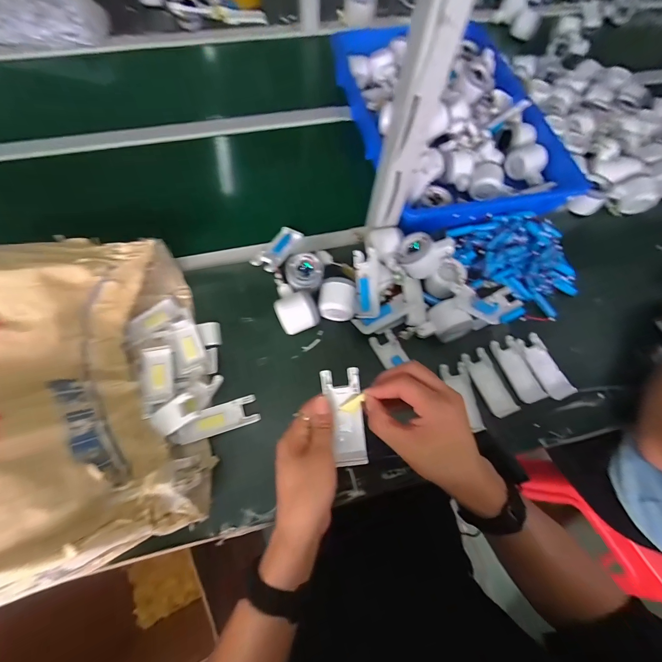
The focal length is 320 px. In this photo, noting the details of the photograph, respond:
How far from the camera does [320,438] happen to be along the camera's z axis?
320mm

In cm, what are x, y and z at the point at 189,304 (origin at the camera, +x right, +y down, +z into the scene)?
(-23.3, -4.3, 52.1)

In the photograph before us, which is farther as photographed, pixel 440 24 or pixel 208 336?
pixel 208 336

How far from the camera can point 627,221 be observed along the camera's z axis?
2.170 feet

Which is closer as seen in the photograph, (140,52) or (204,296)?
(204,296)

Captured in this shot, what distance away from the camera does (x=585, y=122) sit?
71.4 cm

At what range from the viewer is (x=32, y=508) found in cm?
31.6

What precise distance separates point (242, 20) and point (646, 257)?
1160 millimetres

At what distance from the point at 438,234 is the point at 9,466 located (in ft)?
2.22

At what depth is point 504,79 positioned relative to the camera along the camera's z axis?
0.73m

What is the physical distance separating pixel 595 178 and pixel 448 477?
69.8 cm

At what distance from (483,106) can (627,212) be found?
1.274ft

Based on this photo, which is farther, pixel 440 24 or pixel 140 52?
pixel 140 52

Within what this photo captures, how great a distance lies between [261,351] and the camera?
1.677ft

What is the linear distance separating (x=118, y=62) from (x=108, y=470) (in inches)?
44.41

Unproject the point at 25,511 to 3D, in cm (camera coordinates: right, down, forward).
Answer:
(-30.0, 17.7, 31.1)

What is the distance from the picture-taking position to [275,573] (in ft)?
0.90

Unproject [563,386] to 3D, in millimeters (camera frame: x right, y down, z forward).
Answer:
(365, 88, 498)

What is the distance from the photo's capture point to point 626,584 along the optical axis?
0.73 metres

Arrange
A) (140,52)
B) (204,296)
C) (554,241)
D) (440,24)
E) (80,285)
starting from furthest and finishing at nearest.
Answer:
(140,52) > (554,241) > (204,296) > (80,285) > (440,24)

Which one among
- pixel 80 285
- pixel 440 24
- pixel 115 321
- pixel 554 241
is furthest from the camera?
pixel 554 241

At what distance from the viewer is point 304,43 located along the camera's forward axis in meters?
0.90

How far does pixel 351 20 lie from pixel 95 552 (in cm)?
125.2
